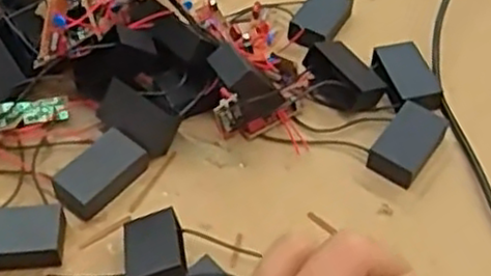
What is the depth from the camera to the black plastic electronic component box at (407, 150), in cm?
43.6
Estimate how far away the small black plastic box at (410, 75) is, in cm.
47.3
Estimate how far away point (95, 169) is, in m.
0.403
